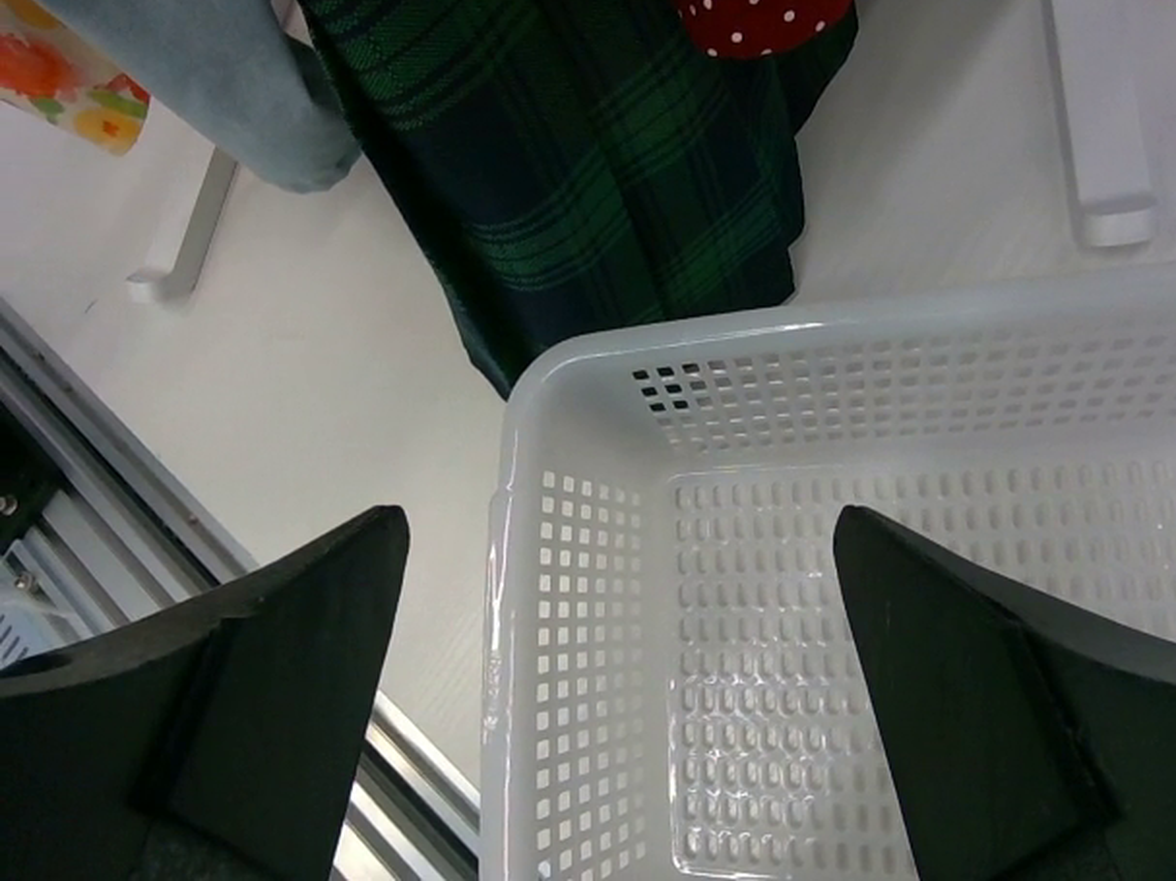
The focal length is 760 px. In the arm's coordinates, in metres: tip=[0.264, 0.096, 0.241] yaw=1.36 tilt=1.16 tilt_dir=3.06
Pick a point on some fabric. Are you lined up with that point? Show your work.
Fabric: at (183, 20)
Where the gripper would land if it went straight down: (756, 588)
Error right in the picture ≈ -0.183 m
Error up in the picture ≈ 0.204 m
Picture right, in the arm's axes = (cos(yaw), sin(yaw)) = (cos(1.36), sin(1.36)) = (0.209, 0.978)
Picture up, in the arm's axes = (-sin(yaw), cos(yaw)) = (-0.978, 0.209)
Move = error right × picture right + error up × picture up = -0.183 × (0.209, 0.978) + 0.204 × (-0.978, 0.209) = (-0.238, -0.136) m
New position = tip + move = (0.264, 0.096) + (-0.238, -0.136) = (0.026, -0.040) m
Distance to move = √((-0.238)² + (-0.136)²) = 0.274 m
Lined up (within 0.02 m)? 0.274 ≥ 0.02, so no
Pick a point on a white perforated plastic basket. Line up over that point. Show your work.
White perforated plastic basket: at (1043, 425)
Where the gripper would land if it went straight down: (756, 588)
Error right in the picture ≈ 0.129 m
Error up in the picture ≈ 0.064 m
Picture right, in the arm's axes = (cos(yaw), sin(yaw)) = (cos(1.36), sin(1.36)) = (0.209, 0.978)
Picture up, in the arm's axes = (-sin(yaw), cos(yaw)) = (-0.978, 0.209)
Move = error right × picture right + error up × picture up = 0.129 × (0.209, 0.978) + 0.064 × (-0.978, 0.209) = (-0.036, 0.140) m
New position = tip + move = (0.264, 0.096) + (-0.036, 0.140) = (0.228, 0.236) m
Distance to move = √((-0.036)² + 0.140²) = 0.145 m
Already lined up (within 0.02 m)? 0.145 ≥ 0.02, so no
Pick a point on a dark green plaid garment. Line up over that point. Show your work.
Dark green plaid garment: at (591, 175)
Where the gripper would land if it went straight down: (756, 588)
Error right in the picture ≈ -0.029 m
Error up in the picture ≈ 0.127 m
Picture right, in the arm's axes = (cos(yaw), sin(yaw)) = (cos(1.36), sin(1.36)) = (0.209, 0.978)
Picture up, in the arm's axes = (-sin(yaw), cos(yaw)) = (-0.978, 0.209)
Move = error right × picture right + error up × picture up = -0.029 × (0.209, 0.978) + 0.127 × (-0.978, 0.209) = (-0.130, -0.002) m
New position = tip + move = (0.264, 0.096) + (-0.130, -0.002) = (0.134, 0.094) m
Distance to move = √((-0.130)² + (-0.002)²) = 0.130 m
Already lined up (within 0.02 m)? 0.130 ≥ 0.02, so no
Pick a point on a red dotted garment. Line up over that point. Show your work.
Red dotted garment: at (746, 4)
Where the gripper would land if it went straight down: (756, 588)
Error right in the picture ≈ 0.029 m
Error up in the picture ≈ 0.152 m
Picture right, in the arm's axes = (cos(yaw), sin(yaw)) = (cos(1.36), sin(1.36)) = (0.209, 0.978)
Picture up, in the arm's axes = (-sin(yaw), cos(yaw)) = (-0.978, 0.209)
Move = error right × picture right + error up × picture up = 0.029 × (0.209, 0.978) + 0.152 × (-0.978, 0.209) = (-0.143, 0.060) m
New position = tip + move = (0.264, 0.096) + (-0.143, 0.060) = (0.121, 0.156) m
Distance to move = √((-0.143)² + 0.060²) = 0.155 m
Already lined up (within 0.02 m)? 0.155 ≥ 0.02, so no
